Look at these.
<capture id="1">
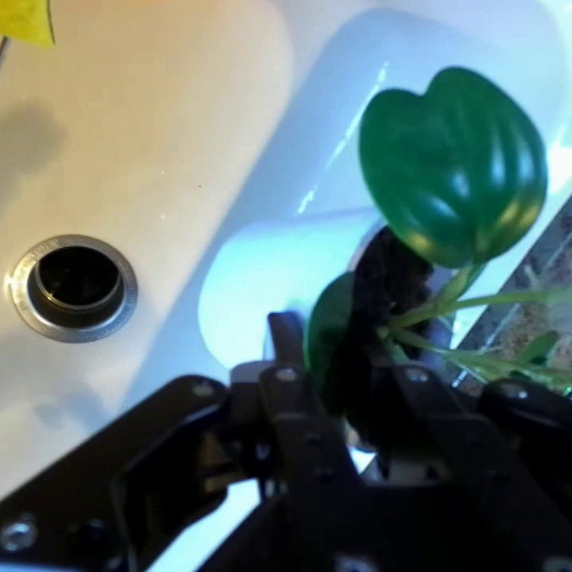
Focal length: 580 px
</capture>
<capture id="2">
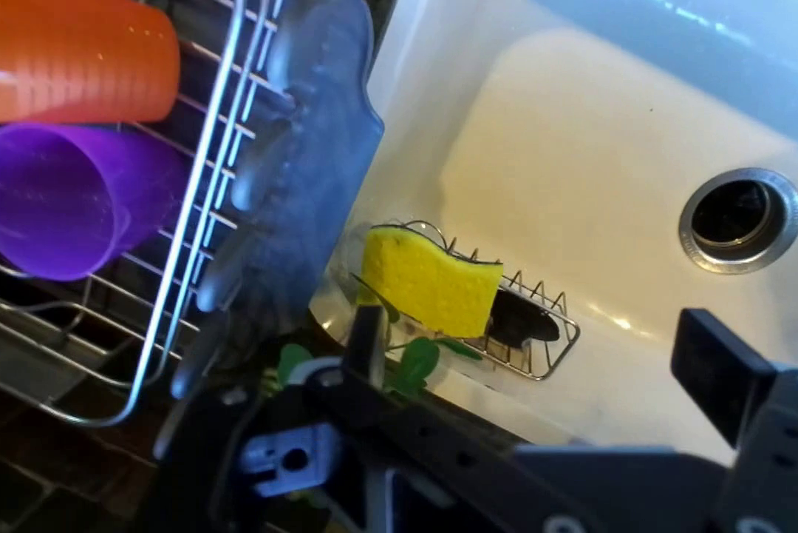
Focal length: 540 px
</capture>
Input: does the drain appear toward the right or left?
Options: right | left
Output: right
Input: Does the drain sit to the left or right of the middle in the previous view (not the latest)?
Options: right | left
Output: left
